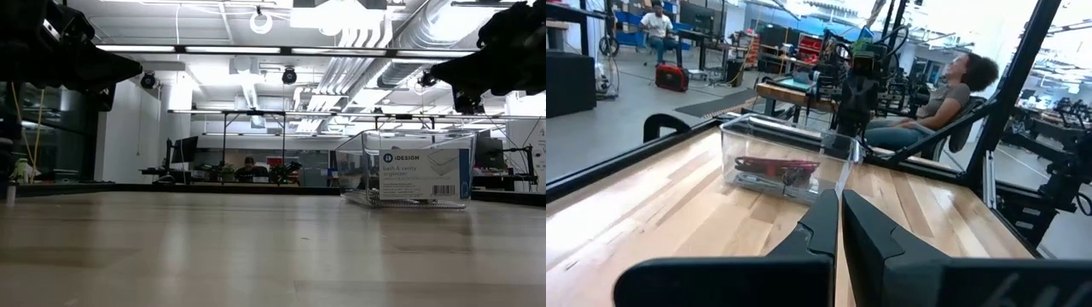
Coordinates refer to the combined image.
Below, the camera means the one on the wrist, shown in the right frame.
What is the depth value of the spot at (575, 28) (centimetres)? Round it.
334

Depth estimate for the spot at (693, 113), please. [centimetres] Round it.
354

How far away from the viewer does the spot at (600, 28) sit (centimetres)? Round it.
355

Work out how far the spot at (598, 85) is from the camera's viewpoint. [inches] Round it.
137

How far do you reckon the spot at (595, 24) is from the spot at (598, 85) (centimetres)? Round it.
78

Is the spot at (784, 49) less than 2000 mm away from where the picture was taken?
No

